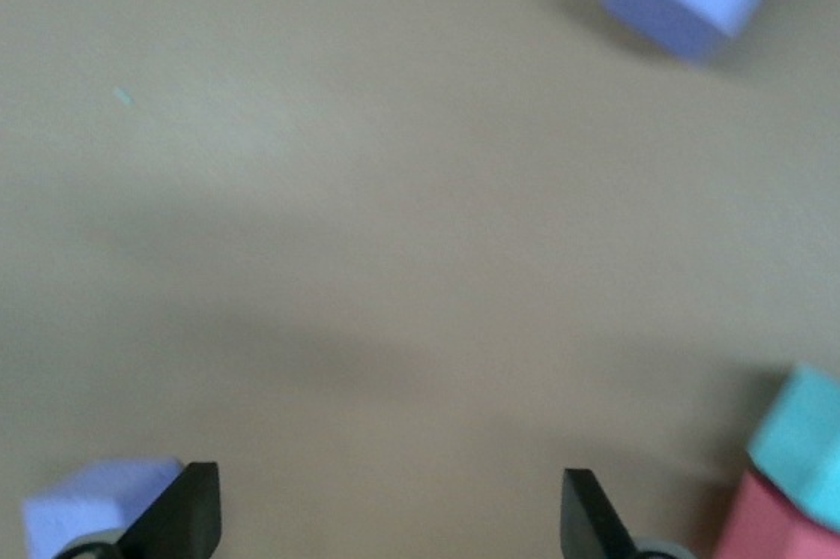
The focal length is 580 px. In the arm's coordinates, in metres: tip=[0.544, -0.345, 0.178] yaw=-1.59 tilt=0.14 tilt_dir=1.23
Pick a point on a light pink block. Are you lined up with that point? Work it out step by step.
Light pink block: at (770, 540)
Where the gripper would land: (453, 367)
Gap right in the image ≈ 0.161 m
Gap up in the image ≈ -0.078 m
Image right, in the arm's axes = (cos(yaw), sin(yaw)) = (cos(-1.59), sin(-1.59)) = (-0.019, -1.000)
Image up, in the arm's axes = (-sin(yaw), cos(yaw)) = (1.000, -0.019)
Move = gap right × image right + gap up × image up = 0.161 × (-0.019, -1.000) + (-0.078) × (1.000, -0.019) = (-0.081, -0.160) m
New position = tip + move = (0.544, -0.345) + (-0.081, -0.160) = (0.463, -0.505) m
Length of the move = √((-0.081)² + (-0.160)²) = 0.179 m
Lined up (within 0.02 m)? 0.179 ≥ 0.02, so no
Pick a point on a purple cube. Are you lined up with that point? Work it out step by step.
Purple cube: at (104, 496)
Where the gripper would land: (453, 367)
Gap right in the image ≈ -0.198 m
Gap up in the image ≈ -0.066 m
Image right, in the arm's axes = (cos(yaw), sin(yaw)) = (cos(-1.59), sin(-1.59)) = (-0.019, -1.000)
Image up, in the arm's axes = (-sin(yaw), cos(yaw)) = (1.000, -0.019)
Move = gap right × image right + gap up × image up = -0.198 × (-0.019, -1.000) + (-0.066) × (1.000, -0.019) = (-0.062, 0.199) m
New position = tip + move = (0.544, -0.345) + (-0.062, 0.199) = (0.482, -0.146) m
Length of the move = √((-0.062)² + 0.199²) = 0.208 m
Lined up (within 0.02 m)? 0.208 ≥ 0.02, so no
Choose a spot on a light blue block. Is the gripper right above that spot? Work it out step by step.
Light blue block: at (830, 442)
Where the gripper would land: (453, 367)
Gap right in the image ≈ 0.177 m
Gap up in the image ≈ -0.022 m
Image right, in the arm's axes = (cos(yaw), sin(yaw)) = (cos(-1.59), sin(-1.59)) = (-0.019, -1.000)
Image up, in the arm's axes = (-sin(yaw), cos(yaw)) = (1.000, -0.019)
Move = gap right × image right + gap up × image up = 0.177 × (-0.019, -1.000) + (-0.022) × (1.000, -0.019) = (-0.025, -0.177) m
New position = tip + move = (0.544, -0.345) + (-0.025, -0.177) = (0.519, -0.522) m
Length of the move = √((-0.025)² + (-0.177)²) = 0.179 m
Lined up (within 0.02 m)? 0.179 ≥ 0.02, so no
